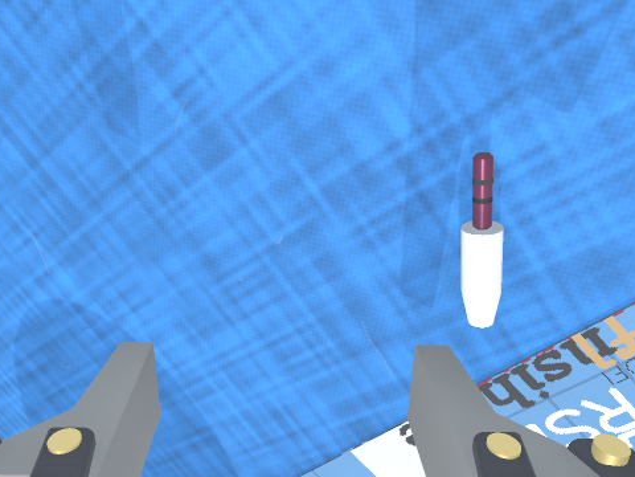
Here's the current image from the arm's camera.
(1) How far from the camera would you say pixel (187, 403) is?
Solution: 5.6 inches
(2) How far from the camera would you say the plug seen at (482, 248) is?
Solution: 3.8 inches
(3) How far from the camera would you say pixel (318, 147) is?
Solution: 4.1 inches
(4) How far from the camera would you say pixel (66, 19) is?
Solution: 4.1 inches
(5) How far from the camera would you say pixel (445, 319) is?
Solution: 4.5 inches
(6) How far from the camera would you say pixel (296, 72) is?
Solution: 3.9 inches
